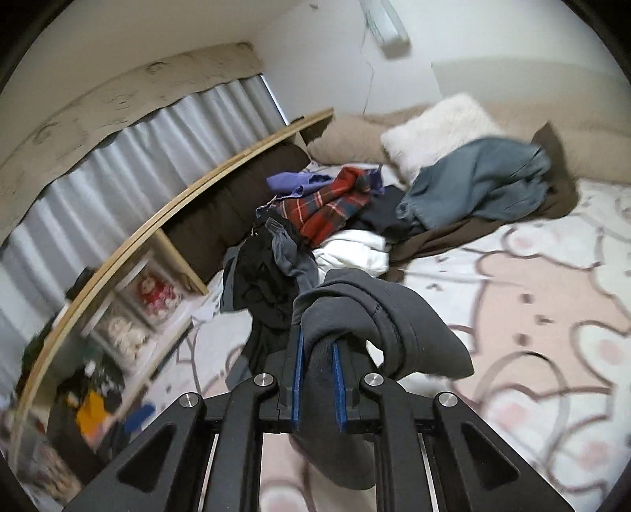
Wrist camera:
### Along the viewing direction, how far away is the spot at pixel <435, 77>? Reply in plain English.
The spot at pixel <435, 77> has a depth from the camera of 69.7 cm.

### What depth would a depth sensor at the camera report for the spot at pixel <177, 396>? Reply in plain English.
Seen from the camera, the spot at pixel <177, 396> lies at a depth of 43.0 cm.

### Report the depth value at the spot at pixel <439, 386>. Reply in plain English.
From the viewpoint of this photo, the spot at pixel <439, 386> is 24.4 cm away.

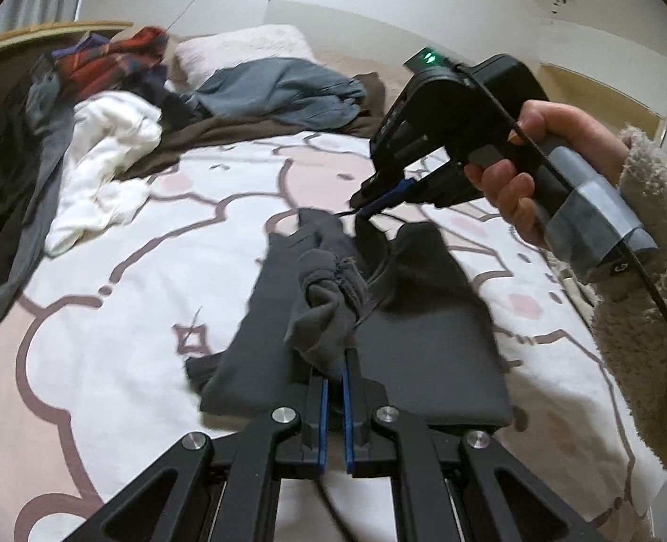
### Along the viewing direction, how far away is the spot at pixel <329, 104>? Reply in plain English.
The spot at pixel <329, 104> has a depth from the camera of 56.8 cm.

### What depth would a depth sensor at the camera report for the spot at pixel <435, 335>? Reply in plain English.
Seen from the camera, the spot at pixel <435, 335> lies at a depth of 18.9 cm.

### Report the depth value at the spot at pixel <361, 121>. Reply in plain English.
From the viewpoint of this photo, the spot at pixel <361, 121> is 62.7 cm away.

